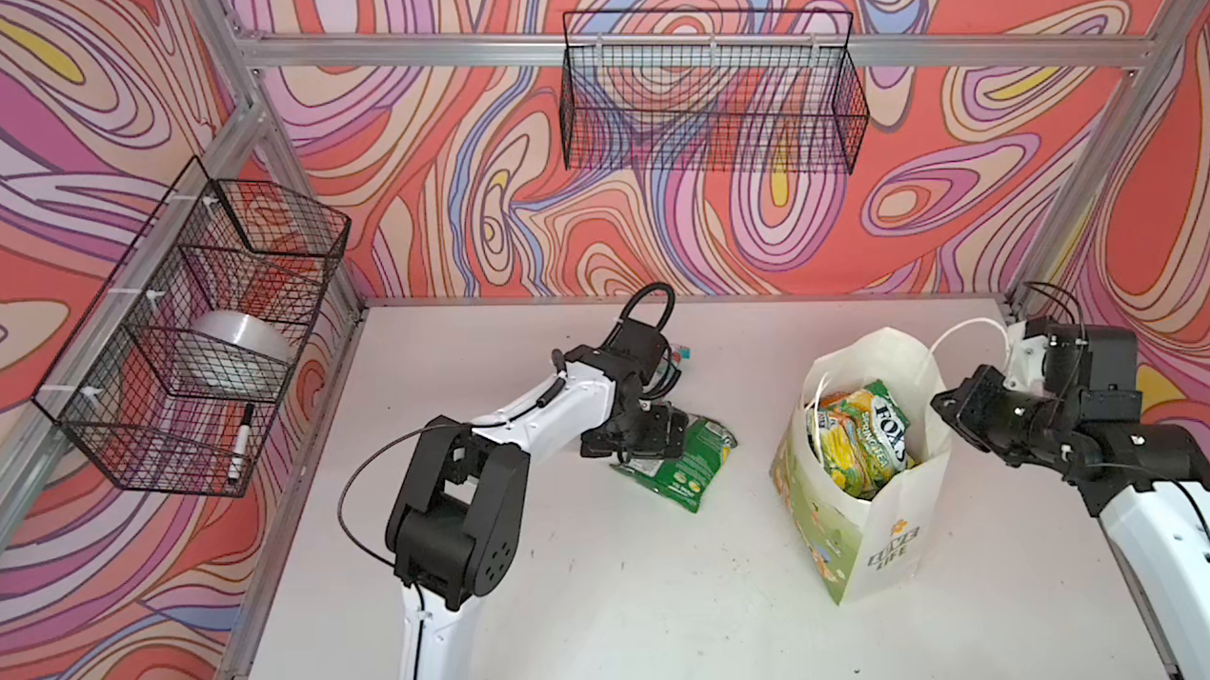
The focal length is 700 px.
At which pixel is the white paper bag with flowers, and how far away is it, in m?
(858, 547), 0.765 m
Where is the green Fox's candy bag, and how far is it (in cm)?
(685, 478), 97.3 cm
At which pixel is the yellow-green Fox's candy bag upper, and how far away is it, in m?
(860, 434), 0.829 m
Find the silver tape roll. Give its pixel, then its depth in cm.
(245, 334), 74.8 cm
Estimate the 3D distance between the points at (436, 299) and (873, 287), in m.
0.799
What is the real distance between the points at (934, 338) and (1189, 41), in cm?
53.8
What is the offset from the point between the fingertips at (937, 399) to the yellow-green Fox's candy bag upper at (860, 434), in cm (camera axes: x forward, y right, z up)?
3.9, -7.5, -4.4
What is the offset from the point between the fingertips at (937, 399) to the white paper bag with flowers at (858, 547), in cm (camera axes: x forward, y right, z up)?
-2.5, -9.6, -16.0
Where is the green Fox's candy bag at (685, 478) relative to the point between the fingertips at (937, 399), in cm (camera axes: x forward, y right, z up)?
18.3, -27.7, -11.8
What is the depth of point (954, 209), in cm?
115.7
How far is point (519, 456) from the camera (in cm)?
55.5
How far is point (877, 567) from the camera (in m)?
0.810
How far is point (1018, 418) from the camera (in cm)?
64.9
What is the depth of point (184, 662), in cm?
82.1
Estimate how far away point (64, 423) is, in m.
0.610
